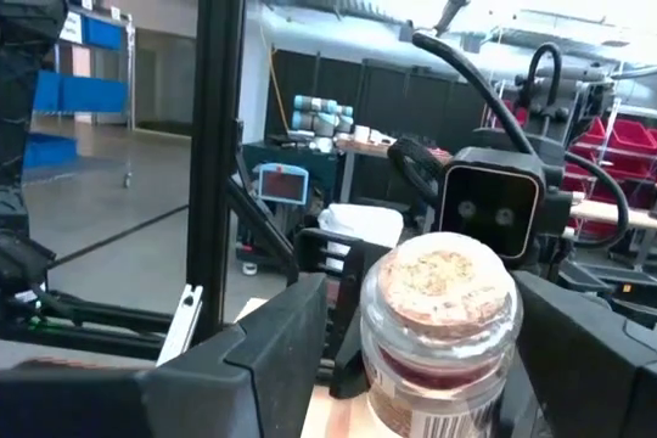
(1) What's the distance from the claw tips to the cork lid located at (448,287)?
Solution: It's 20 mm.
